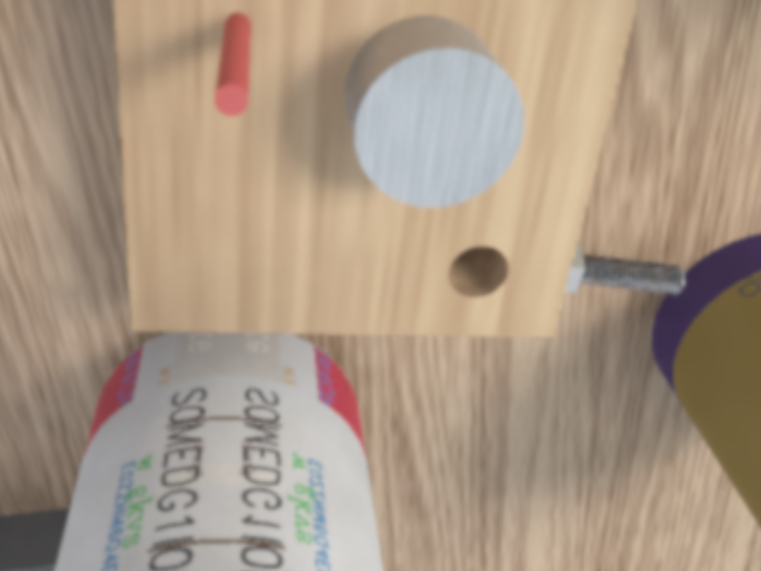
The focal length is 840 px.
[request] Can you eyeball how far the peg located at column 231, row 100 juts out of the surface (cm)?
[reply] approximately 4.0 cm
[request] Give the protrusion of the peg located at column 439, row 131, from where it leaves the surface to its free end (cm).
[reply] approximately 2.1 cm
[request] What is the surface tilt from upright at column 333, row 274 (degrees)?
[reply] approximately 90 degrees
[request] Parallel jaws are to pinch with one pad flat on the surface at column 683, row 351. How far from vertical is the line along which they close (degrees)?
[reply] approximately 89 degrees
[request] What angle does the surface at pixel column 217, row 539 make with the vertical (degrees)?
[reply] approximately 0 degrees
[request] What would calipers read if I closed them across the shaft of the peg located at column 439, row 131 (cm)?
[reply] approximately 3.1 cm
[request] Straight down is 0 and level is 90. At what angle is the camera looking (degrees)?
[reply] approximately 34 degrees
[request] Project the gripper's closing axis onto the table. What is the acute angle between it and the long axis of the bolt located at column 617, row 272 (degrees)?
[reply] approximately 12 degrees
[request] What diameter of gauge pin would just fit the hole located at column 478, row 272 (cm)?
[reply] approximately 1.4 cm
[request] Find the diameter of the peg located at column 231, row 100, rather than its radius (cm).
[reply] approximately 0.5 cm
